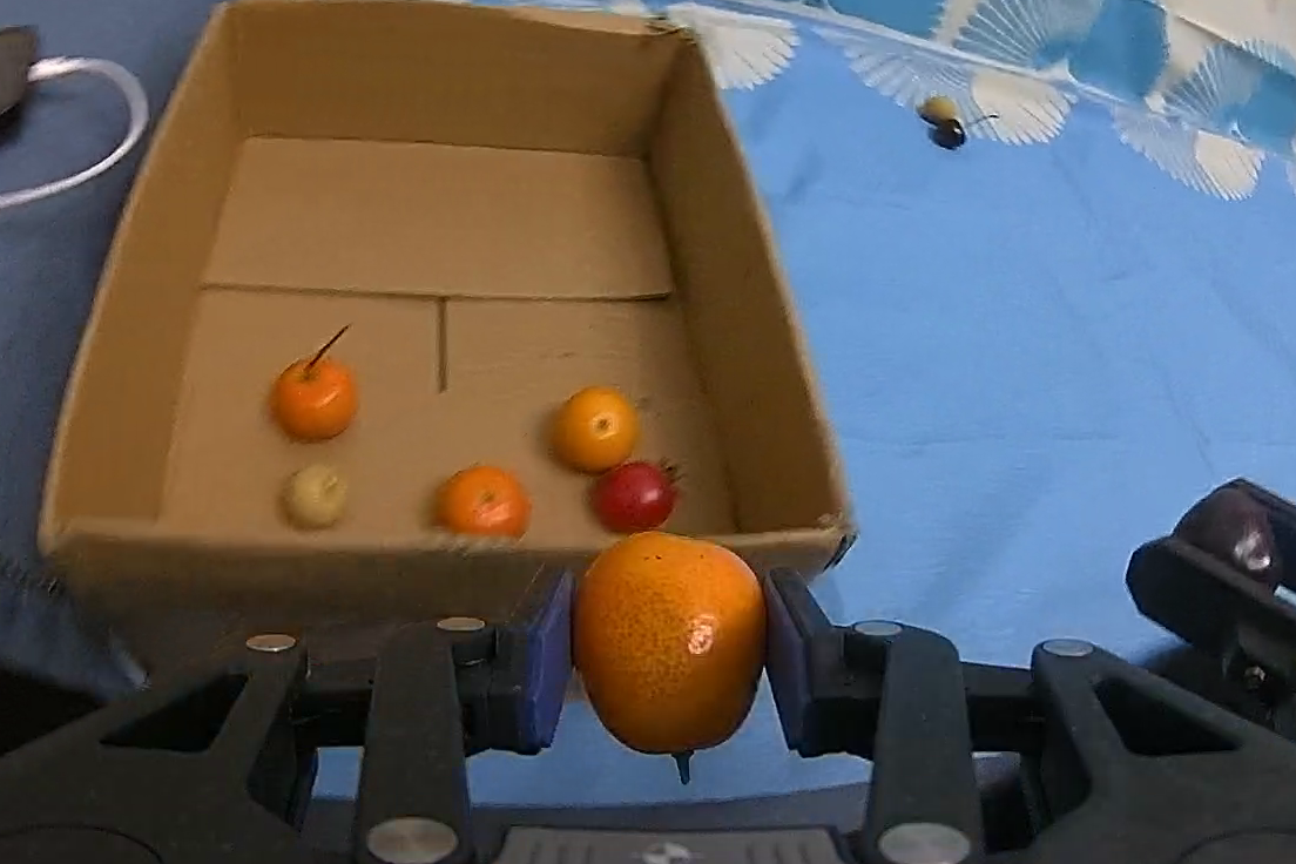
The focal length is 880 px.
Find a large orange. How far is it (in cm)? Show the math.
Location: (667, 612)
Opposite edges: (669, 533), (669, 753)
Apparent span = 753 - 533 = 220 px
True span ~ 3.5 cm
Depth = focal length * true span / apparent span = 880 * 3.5 / 220 = 14.0 cm
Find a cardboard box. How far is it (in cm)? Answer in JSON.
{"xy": [522, 204], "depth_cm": 51.4}
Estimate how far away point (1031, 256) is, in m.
0.644
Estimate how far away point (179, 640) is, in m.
0.281
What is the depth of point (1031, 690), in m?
0.093
